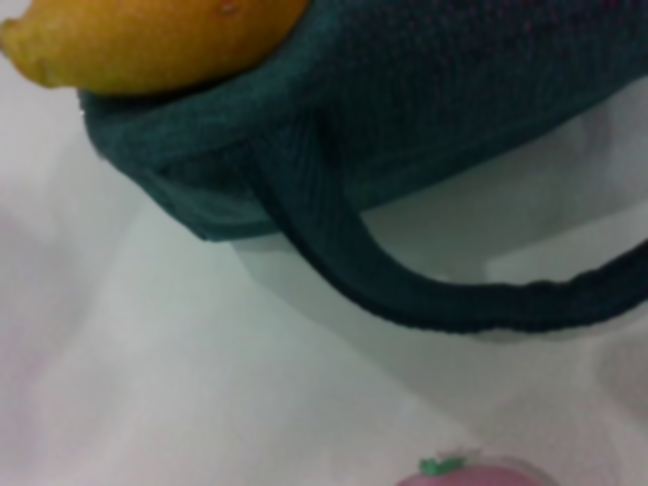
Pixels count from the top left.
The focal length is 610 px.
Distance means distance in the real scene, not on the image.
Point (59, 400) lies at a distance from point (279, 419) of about 0.108 m.
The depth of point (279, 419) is 0.250 m.
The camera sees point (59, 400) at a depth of 0.282 m.
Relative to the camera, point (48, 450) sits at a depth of 0.277 m.
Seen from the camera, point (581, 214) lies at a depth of 0.250 m.
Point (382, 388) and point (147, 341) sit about 0.112 m from each other.
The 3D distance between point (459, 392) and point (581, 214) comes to 0.088 m.
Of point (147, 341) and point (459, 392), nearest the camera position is point (459, 392).
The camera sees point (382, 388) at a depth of 0.243 m.
